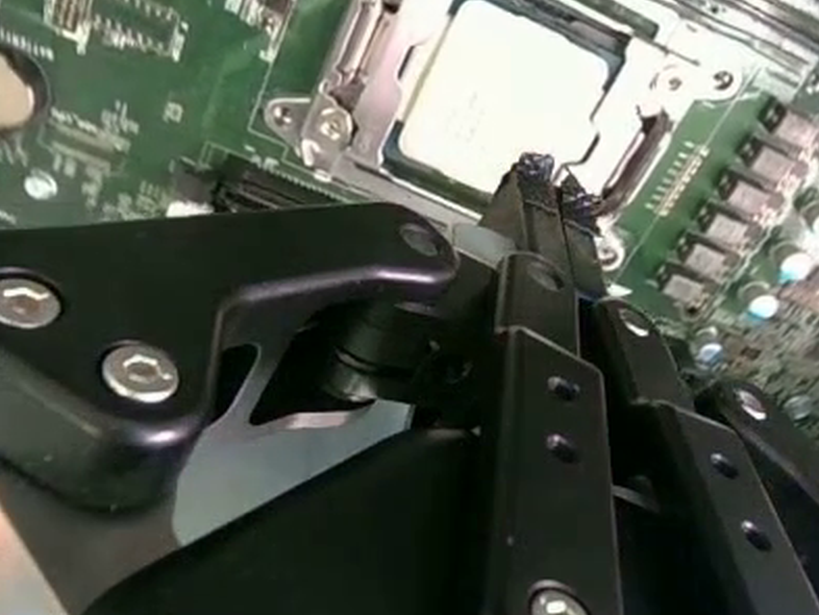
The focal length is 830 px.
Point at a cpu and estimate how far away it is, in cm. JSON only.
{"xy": [499, 92], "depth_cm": 19.6}
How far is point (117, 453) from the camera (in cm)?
6.6
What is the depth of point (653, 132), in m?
0.207
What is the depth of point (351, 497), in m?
0.074
